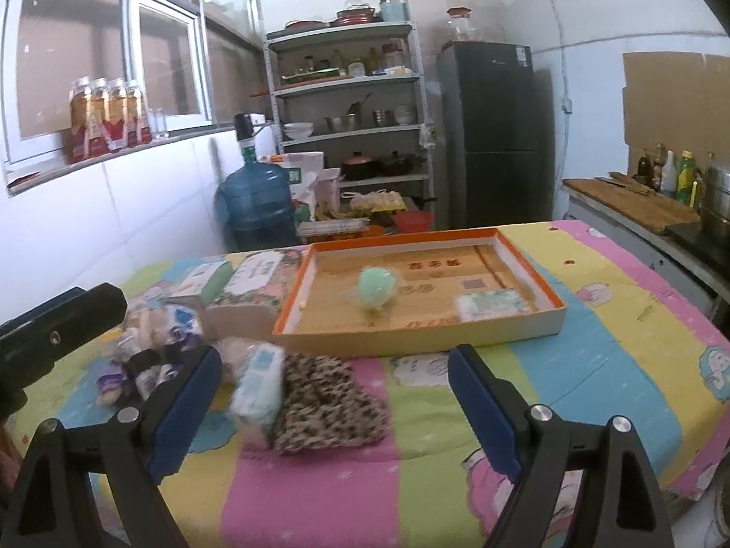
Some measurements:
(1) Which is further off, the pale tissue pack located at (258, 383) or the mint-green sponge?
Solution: the mint-green sponge
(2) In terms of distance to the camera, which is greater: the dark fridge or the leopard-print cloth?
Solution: the dark fridge
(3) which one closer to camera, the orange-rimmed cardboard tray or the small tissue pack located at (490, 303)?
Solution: the orange-rimmed cardboard tray
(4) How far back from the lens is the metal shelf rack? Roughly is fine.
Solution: approx. 78 inches
